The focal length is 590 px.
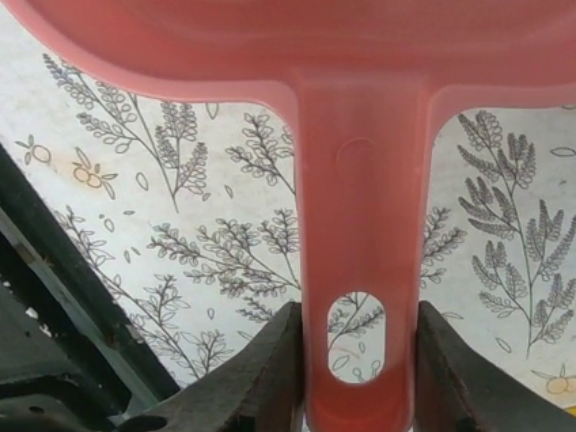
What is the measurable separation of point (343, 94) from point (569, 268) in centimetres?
13.0

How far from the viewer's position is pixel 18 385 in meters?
0.26

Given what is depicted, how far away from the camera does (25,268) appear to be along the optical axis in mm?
233

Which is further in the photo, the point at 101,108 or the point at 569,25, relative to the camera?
the point at 101,108

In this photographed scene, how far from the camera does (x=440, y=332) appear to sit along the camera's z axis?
11.2 centimetres

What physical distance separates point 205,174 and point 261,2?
0.213ft

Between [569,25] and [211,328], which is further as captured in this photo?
[211,328]

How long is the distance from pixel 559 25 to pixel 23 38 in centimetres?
13.8

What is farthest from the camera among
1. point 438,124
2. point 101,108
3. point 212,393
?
point 101,108

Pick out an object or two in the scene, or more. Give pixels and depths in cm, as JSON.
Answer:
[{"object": "pink dustpan", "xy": [364, 31], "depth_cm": 13.8}]

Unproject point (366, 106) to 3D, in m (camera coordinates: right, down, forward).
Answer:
(0.014, -0.020, 0.107)

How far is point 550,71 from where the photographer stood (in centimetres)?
10.6

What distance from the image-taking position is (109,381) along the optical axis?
26.8cm

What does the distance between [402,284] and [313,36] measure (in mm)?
63

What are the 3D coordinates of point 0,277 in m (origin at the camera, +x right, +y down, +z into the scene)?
(-0.104, 0.023, 0.227)

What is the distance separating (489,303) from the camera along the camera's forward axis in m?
0.21

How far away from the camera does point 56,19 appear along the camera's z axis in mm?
111

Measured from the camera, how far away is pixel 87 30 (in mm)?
114
